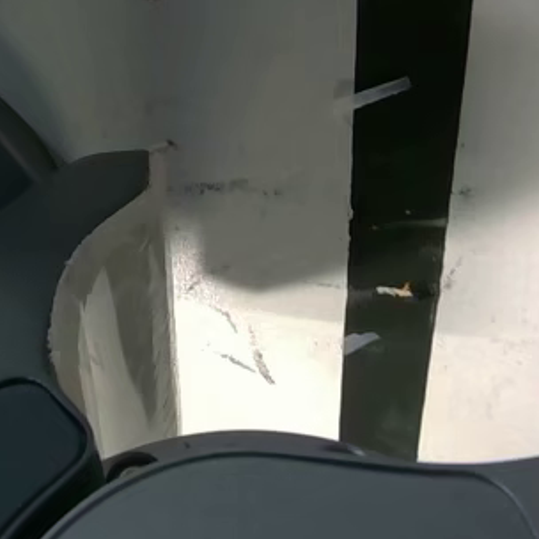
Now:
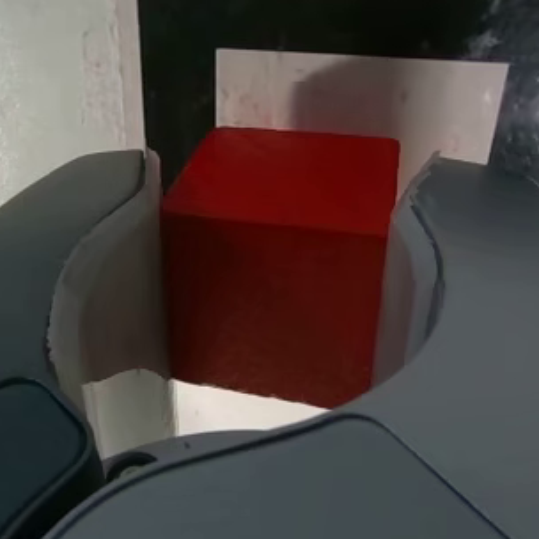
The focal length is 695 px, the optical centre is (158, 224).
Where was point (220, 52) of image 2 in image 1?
out of view
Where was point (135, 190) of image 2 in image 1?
on the gripper
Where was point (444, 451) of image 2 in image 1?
on the gripper
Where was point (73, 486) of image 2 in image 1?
on the gripper
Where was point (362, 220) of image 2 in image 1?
out of view
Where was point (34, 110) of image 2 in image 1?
out of view
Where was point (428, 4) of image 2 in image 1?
out of view
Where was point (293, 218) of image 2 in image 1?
out of view
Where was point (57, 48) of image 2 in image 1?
out of view
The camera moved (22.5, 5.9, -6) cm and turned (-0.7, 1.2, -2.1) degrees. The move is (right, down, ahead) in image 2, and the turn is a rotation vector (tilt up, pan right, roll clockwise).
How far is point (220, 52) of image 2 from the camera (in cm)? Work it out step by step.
In image 1: out of view, so can't triangulate
Depth ≈ 15.6 cm
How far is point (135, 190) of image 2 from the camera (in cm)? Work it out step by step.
In image 1: it moves with the camera, so can't triangulate
Depth ≈ 10.5 cm
